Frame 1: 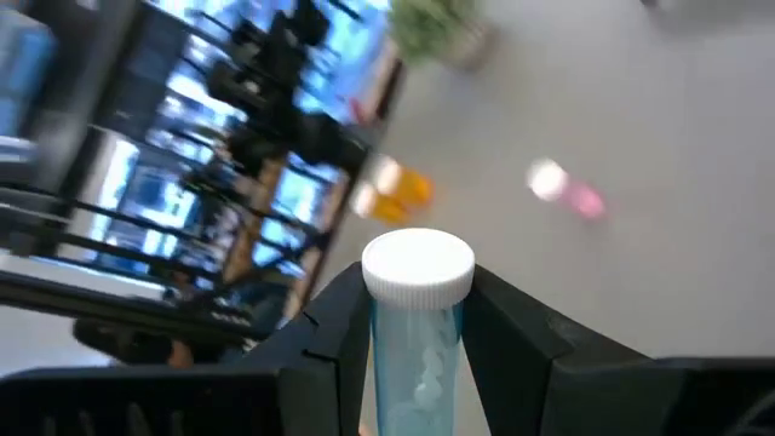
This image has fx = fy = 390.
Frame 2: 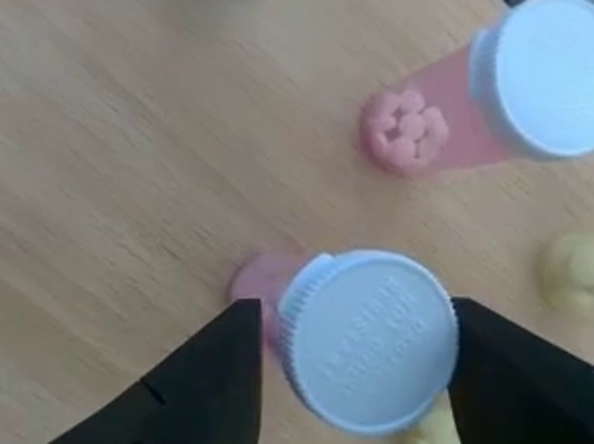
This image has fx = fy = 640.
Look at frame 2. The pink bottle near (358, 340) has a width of 25 mm.
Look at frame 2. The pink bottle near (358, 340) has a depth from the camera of 90 mm.
